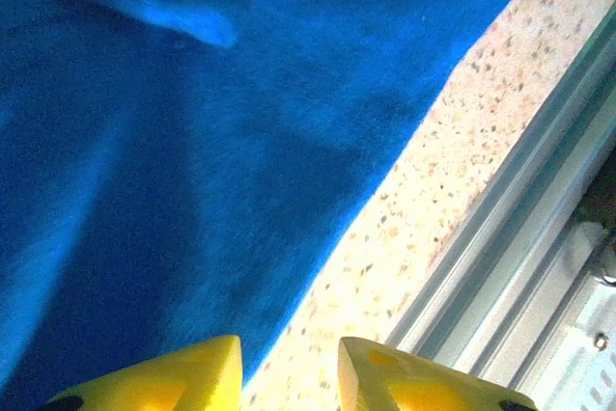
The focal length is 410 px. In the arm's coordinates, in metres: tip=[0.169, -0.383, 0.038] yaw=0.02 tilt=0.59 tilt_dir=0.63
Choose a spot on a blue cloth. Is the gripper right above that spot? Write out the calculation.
Blue cloth: at (170, 153)
Where the gripper would land: (254, 324)
Offset right in the picture ≈ -0.020 m
Offset up in the picture ≈ 0.047 m
Picture right, in the arm's axes = (cos(yaw), sin(yaw)) = (cos(0.02), sin(0.02)) = (1.000, 0.020)
Picture up, in the arm's axes = (-sin(yaw), cos(yaw)) = (-0.020, 1.000)
Move = offset right × picture right + offset up × picture up = -0.020 × (1.000, 0.020) + 0.047 × (-0.020, 1.000) = (-0.021, 0.047) m
New position = tip + move = (0.169, -0.383) + (-0.021, 0.047) = (0.148, -0.336) m
Length of the move = √((-0.021)² + 0.047²) = 0.051 m
Lined up (within 0.02 m)? 0.051 ≥ 0.02, so no
